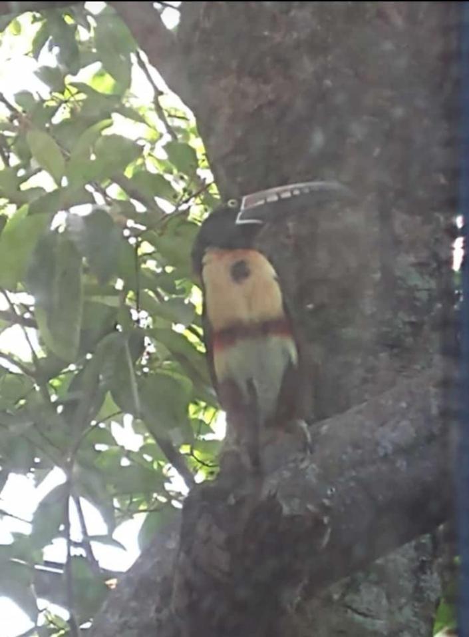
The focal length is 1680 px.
Where along the depth axis is the green leaf located at column 57, row 294, counting from the camera? No need to be exact.
=> 5 feet.
Would a 0.07 feet slot accommodate the green leaf located at column 57, row 294 widthwise? Yes or no?
=> No.
what depth is the toucan located at column 251, row 315 at
No need to be exact.
=> 5 feet.
